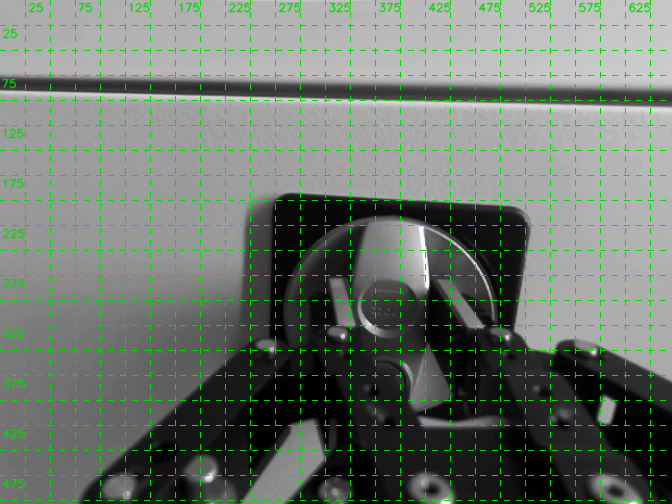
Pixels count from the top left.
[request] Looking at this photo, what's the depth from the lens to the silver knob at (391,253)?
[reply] 6.9 inches
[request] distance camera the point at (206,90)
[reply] 7.2 inches
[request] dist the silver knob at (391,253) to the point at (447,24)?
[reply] 3.2 inches
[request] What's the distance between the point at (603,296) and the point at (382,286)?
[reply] 3.1 inches
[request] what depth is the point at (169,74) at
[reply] 7.2 inches
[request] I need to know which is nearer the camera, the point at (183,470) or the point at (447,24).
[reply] The point at (183,470)
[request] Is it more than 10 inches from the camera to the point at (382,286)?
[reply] No
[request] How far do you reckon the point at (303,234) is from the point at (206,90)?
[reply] 2.7 inches
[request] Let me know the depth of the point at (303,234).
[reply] 7.2 inches
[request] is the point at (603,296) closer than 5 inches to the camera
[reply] No
